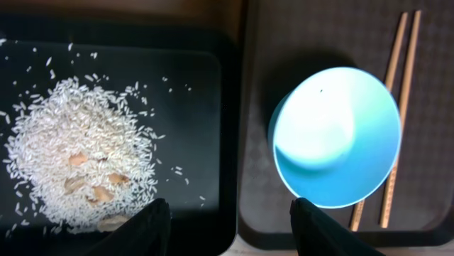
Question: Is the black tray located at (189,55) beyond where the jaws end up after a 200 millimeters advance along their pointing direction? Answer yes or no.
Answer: No

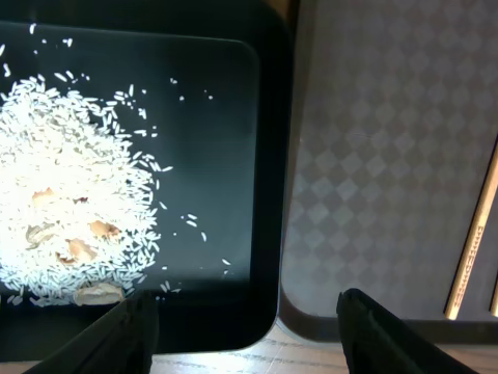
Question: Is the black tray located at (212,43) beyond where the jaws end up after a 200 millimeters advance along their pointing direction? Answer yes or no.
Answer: No

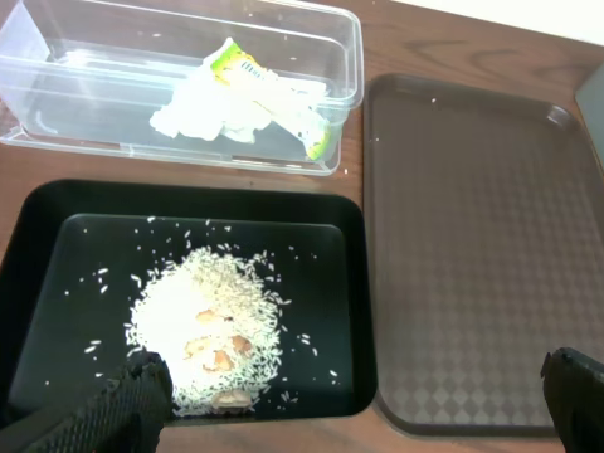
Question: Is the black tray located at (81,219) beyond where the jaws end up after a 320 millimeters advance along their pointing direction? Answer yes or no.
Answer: No

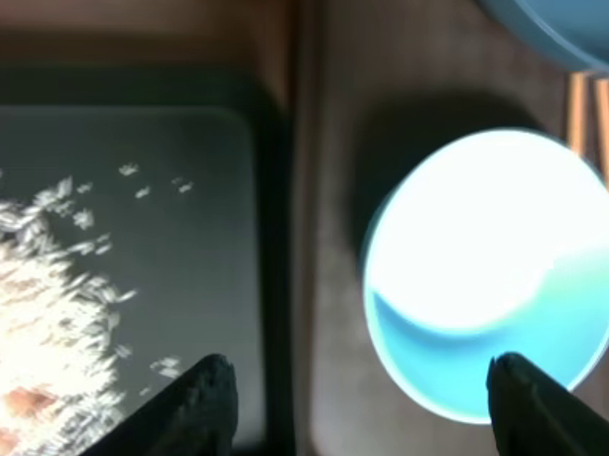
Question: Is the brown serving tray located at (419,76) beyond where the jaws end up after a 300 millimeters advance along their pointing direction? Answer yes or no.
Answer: No

